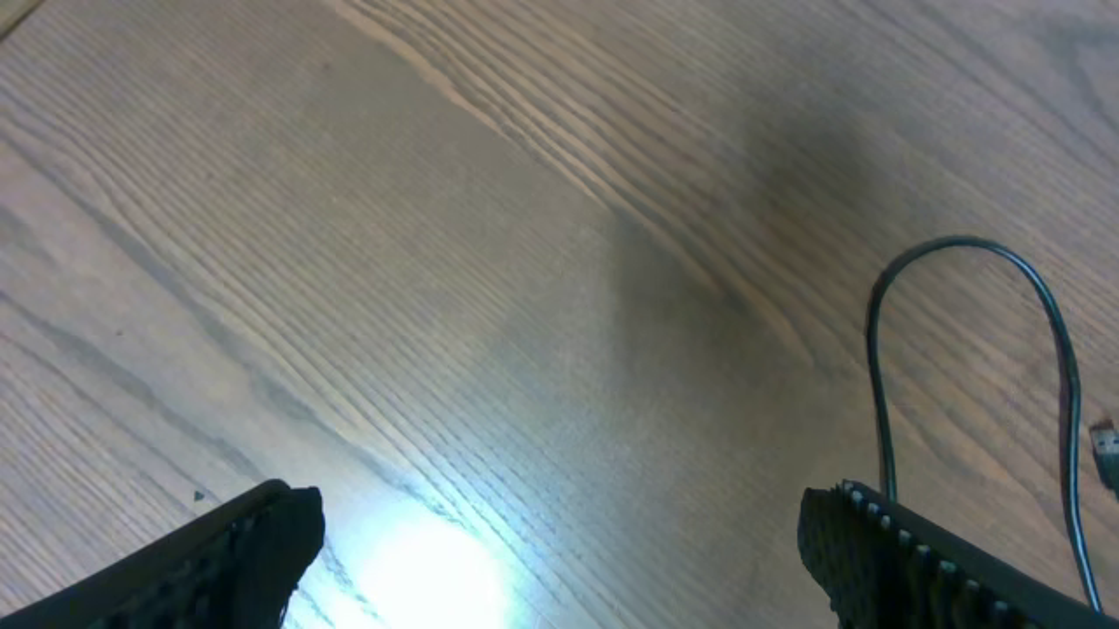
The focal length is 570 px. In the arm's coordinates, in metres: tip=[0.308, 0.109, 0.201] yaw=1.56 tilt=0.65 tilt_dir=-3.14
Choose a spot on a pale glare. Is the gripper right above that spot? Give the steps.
Pale glare: at (432, 579)
Spot straight below the gripper: (564, 455)
Error right in the image ~ -0.068 m
Error up in the image ~ -0.064 m
Image right, in the arm's axes = (cos(yaw), sin(yaw)) = (cos(1.56), sin(1.56)) = (0.011, 1.000)
Image up, in the arm's axes = (-sin(yaw), cos(yaw)) = (-1.000, 0.011)
Move = error right * image right + error up * image up = -0.068 * (0.011, 1.000) + (-0.064) * (-1.000, 0.011) = (0.063, -0.069) m
Target = tip + move = (0.308, 0.109) + (0.063, -0.069) = (0.371, 0.040) m
Distance to move = sqrt(0.063**2 + (-0.069)**2) = 0.093 m
Lined up (within 0.02 m)? 0.093 >= 0.02, so no
